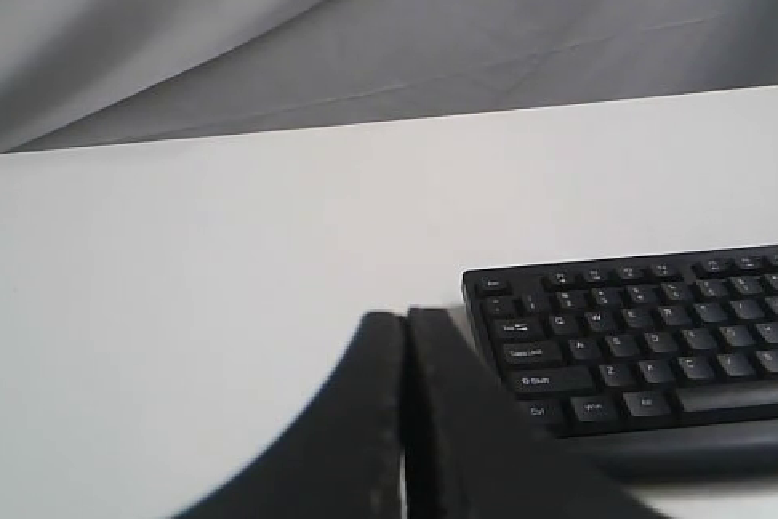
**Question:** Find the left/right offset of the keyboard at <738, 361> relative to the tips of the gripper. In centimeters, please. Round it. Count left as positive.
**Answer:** -15

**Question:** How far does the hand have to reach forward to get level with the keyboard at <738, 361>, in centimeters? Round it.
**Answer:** 21

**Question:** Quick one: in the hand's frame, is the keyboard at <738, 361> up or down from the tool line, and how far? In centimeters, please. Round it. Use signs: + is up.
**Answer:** -13

